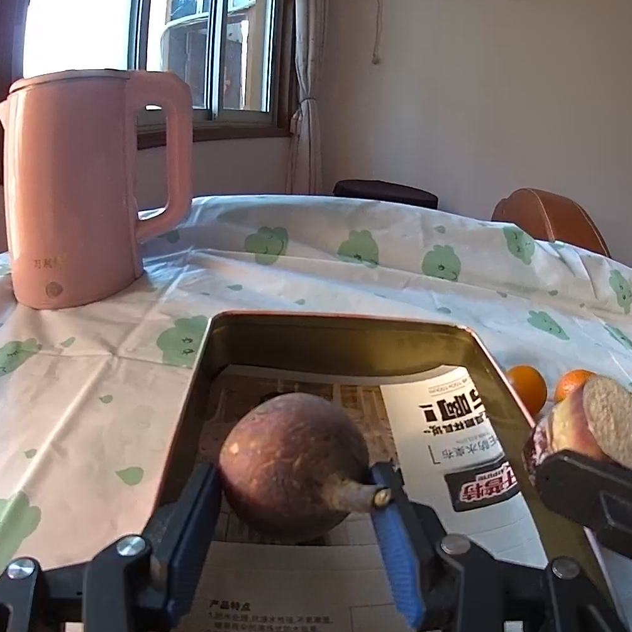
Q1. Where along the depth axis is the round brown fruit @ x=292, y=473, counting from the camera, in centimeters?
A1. 10.5 centimeters

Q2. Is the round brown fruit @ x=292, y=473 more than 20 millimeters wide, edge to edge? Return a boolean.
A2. true

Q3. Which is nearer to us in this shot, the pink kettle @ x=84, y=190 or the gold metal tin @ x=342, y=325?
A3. the gold metal tin

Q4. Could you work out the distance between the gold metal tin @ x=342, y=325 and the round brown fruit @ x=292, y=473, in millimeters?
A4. 113 millimeters

